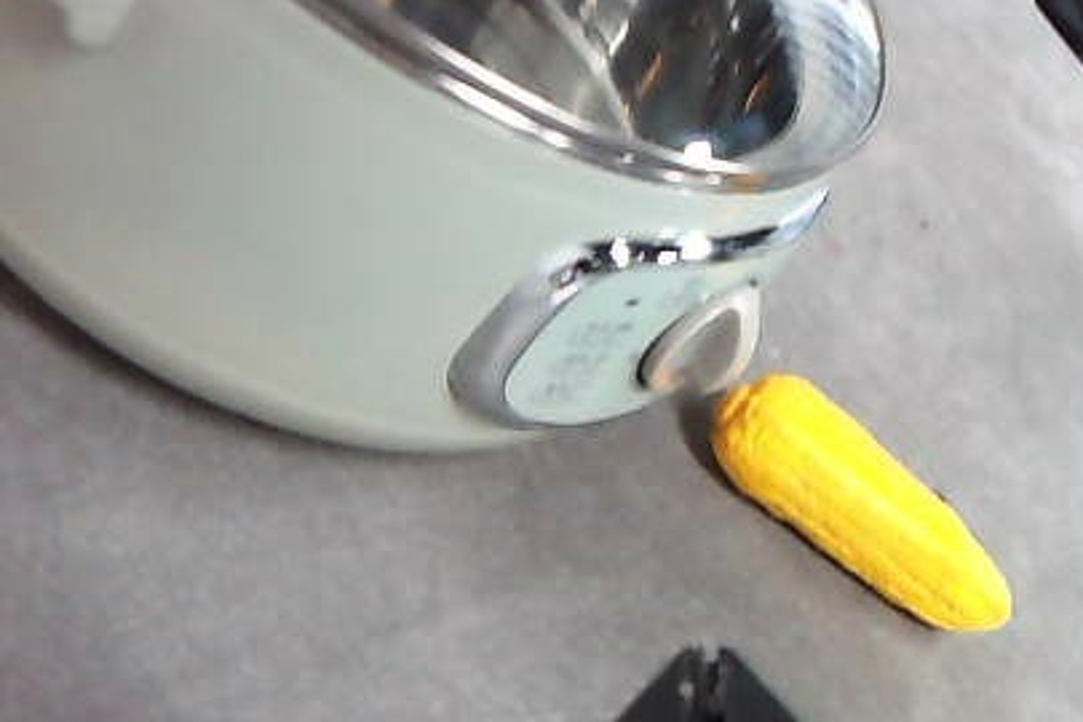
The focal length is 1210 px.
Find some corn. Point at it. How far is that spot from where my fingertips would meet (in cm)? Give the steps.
Where the fingertips would meet: pixel (703, 690), depth ≈ 13.3 cm
Corn: pixel (787, 445), depth ≈ 41.5 cm
Ahead = object depth - fingertip depth = 41.5 - 13.3 = 28.2 cm
Right of the fingertips ≈ 2.9 cm
Down from the fingertips ≈ -2.7 cm
Distance = sqrt(ahead^2 + right^2 + down^2) = sqrt(28.2^2 + 2.9^2 + (-2.7)^2) = 28.5 cm
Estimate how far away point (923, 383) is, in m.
0.549
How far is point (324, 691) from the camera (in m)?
0.301
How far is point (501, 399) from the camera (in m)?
0.302
